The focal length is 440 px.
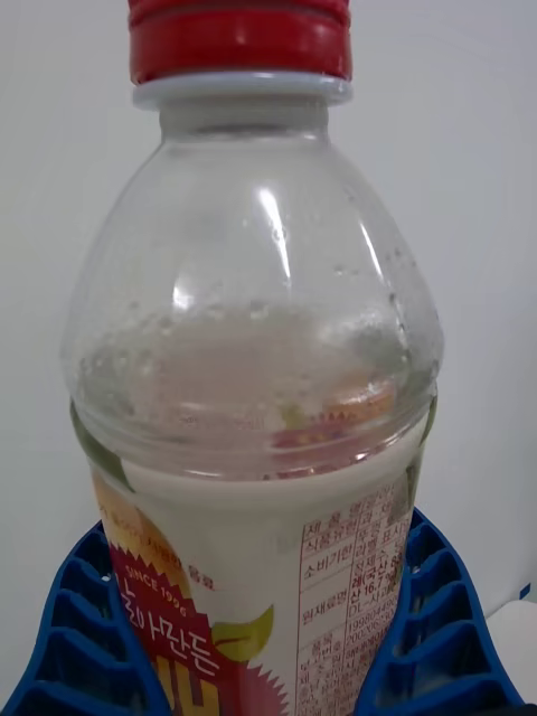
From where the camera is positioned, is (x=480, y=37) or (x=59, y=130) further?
(x=480, y=37)

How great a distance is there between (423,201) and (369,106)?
92mm

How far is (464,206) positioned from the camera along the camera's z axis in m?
0.394

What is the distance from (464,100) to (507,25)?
0.232 feet

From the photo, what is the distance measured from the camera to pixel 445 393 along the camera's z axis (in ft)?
1.451

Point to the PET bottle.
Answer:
(255, 392)

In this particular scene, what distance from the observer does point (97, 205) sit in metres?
0.233

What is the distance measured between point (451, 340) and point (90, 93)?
0.361 metres

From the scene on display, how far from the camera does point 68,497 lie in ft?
0.843

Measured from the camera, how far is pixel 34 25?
20.3 cm

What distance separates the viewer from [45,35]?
0.206 m

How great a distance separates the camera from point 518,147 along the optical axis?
1.354 ft

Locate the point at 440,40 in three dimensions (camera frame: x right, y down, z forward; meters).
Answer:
(0.133, -0.245, 0.334)

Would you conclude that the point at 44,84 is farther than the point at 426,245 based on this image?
No

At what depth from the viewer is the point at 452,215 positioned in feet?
1.276

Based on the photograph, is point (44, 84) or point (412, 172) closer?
point (44, 84)

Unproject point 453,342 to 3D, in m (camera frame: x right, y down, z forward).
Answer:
(0.185, -0.018, 0.432)

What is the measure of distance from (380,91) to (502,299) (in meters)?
0.254
